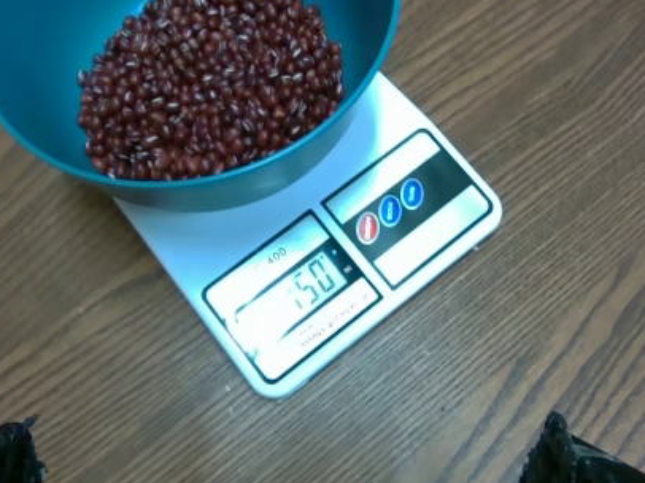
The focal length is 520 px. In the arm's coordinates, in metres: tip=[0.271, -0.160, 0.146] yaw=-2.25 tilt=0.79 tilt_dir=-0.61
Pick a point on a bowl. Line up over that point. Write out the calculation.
Bowl: at (43, 26)
Going straight down, the gripper lands at: (310, 451)
Offset right in the image ≈ -0.119 m
Offset up in the image ≈ 0.180 m
Image right, in the arm's axes = (cos(yaw), sin(yaw)) = (cos(-2.25), sin(-2.25)) = (-0.628, -0.778)
Image up, in the arm's axes = (-sin(yaw), cos(yaw)) = (0.778, -0.628)
Move = offset right * image right + offset up * image up = -0.119 * (-0.628, -0.778) + 0.180 * (0.778, -0.628) = (0.215, -0.020) m
Goal = tip + move = (0.271, -0.160) + (0.215, -0.020) = (0.486, -0.180) m
Distance to move = sqrt(0.215^2 + (-0.020)^2) = 0.216 m
Lined up before the move (within 0.02 m)? 0.216 >= 0.02, so no
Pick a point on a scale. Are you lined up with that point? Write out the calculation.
Scale: at (294, 267)
Going straight down, the gripper lands at: (310, 451)
Offset right in the image ≈ -0.007 m
Offset up in the image ≈ 0.083 m
Image right, in the arm's axes = (cos(yaw), sin(yaw)) = (cos(-2.25), sin(-2.25)) = (-0.628, -0.778)
Image up, in the arm's axes = (-sin(yaw), cos(yaw)) = (0.778, -0.628)
Move = offset right * image right + offset up * image up = -0.007 * (-0.628, -0.778) + 0.083 * (0.778, -0.628) = (0.069, -0.047) m
Goal = tip + move = (0.271, -0.160) + (0.069, -0.047) = (0.340, -0.207) m
Distance to move = sqrt(0.069^2 + (-0.047)^2) = 0.083 m
Lined up (within 0.02 m)? 0.083 >= 0.02, so no
